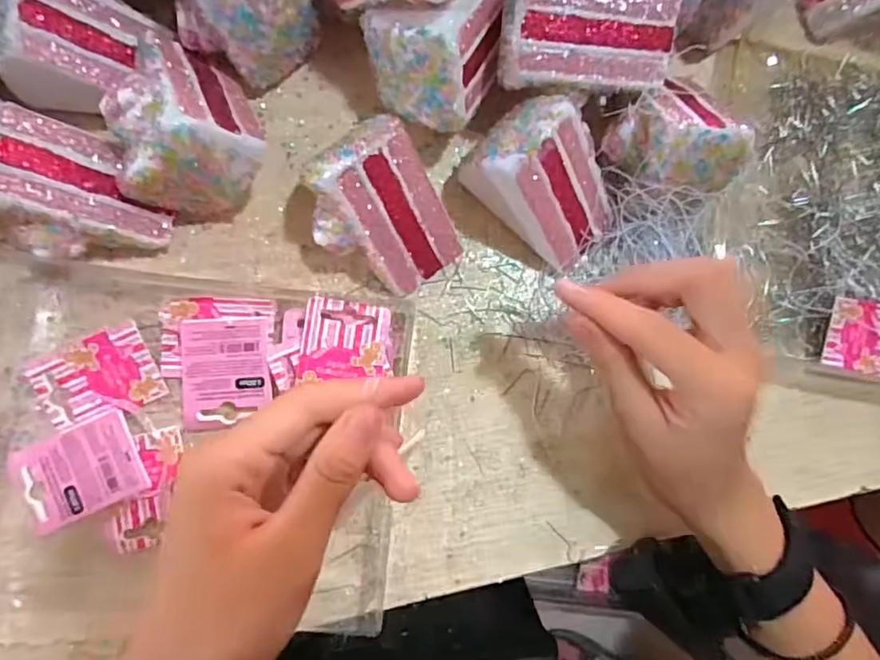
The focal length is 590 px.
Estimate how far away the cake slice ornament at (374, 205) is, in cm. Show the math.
Endpoints: (342, 137), (443, 268)
Physical span ≈ 8.7 cm
Span in pixels = √((443 - 342)² + (268 - 137)²) = 165 px
Depth = focal length · physical span / span in pixels = 590 · 8.7 / 165 = 31.1 cm
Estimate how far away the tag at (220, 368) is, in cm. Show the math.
Endpoints: (218, 318), (218, 428)
Physical span ≈ 5.8 cm
Span in pixels = 428 - 318 = 110 px
Depth = focal length · physical span / span in pixels = 590 · 5.8 / 110 = 31.1 cm
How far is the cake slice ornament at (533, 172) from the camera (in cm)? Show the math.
Endpoints: (495, 124), (605, 227)
Physical span ≈ 8.2 cm
Span in pixels = √((605 - 495)² + (227 - 124)²) = 151 px
Depth = focal length · physical span / span in pixels = 590 · 8.2 / 151 = 32.0 cm
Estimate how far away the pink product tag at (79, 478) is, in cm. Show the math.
Endpoints: (15, 488), (133, 436)
Physical span ≈ 6.7 cm
Span in pixels = √((133 - 15)² + (488 - 436)²) = 129 px
Depth = focal length · physical span / span in pixels = 590 · 6.7 / 129 = 30.6 cm
